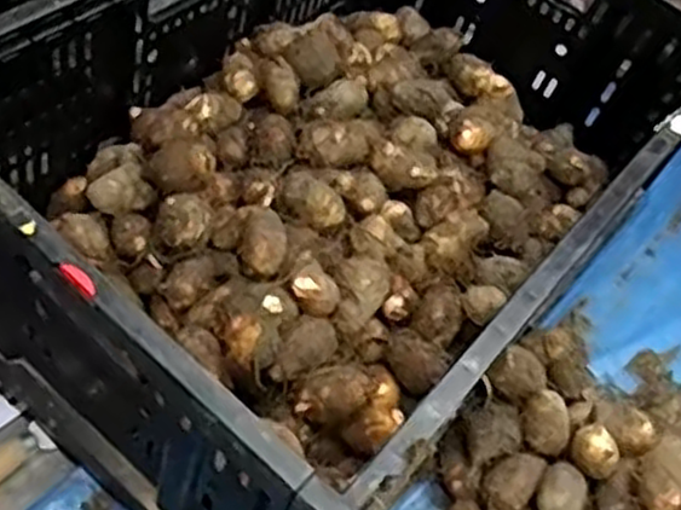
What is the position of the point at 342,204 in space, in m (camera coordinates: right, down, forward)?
(0.002, -0.041, 0.708)

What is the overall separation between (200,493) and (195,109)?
33.4 cm

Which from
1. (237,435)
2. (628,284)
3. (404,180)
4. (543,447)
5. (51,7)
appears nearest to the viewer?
(237,435)

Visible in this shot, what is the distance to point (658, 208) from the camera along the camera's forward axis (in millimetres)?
926

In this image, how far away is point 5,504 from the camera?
0.634m

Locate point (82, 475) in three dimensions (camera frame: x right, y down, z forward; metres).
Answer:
(-0.193, 0.166, 0.637)

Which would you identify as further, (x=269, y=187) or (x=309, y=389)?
(x=269, y=187)

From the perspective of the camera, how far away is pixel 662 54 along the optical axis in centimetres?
80.6

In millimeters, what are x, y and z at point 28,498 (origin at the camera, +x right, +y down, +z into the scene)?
(-238, 186, 647)

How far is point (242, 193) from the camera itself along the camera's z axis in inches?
27.88

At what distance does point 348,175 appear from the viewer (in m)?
0.713

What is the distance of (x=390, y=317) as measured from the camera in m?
0.692

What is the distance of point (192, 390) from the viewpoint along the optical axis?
44.2 cm

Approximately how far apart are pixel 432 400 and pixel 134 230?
1.010ft

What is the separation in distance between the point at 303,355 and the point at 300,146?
8.26 inches

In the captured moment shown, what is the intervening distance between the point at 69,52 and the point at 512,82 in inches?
18.89

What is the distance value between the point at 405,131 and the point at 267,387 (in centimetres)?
28.5

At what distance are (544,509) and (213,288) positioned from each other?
29.5cm

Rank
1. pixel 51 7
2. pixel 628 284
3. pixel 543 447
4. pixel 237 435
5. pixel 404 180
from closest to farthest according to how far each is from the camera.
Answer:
pixel 237 435 < pixel 51 7 < pixel 543 447 < pixel 404 180 < pixel 628 284

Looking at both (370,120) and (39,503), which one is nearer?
(39,503)

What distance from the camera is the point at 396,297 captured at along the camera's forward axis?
0.687 meters

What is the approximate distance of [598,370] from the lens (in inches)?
31.01

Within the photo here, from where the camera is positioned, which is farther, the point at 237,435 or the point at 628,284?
the point at 628,284
